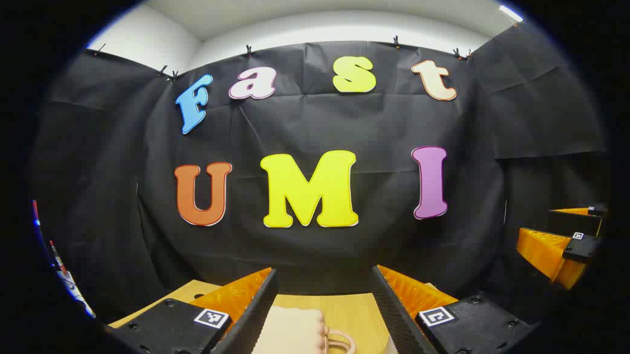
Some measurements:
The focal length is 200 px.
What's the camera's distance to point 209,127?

about 745 mm

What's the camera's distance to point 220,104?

about 748 mm

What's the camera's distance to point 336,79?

about 708 mm

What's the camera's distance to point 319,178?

about 663 mm

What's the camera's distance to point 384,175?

about 645 mm

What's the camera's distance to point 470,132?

about 611 mm

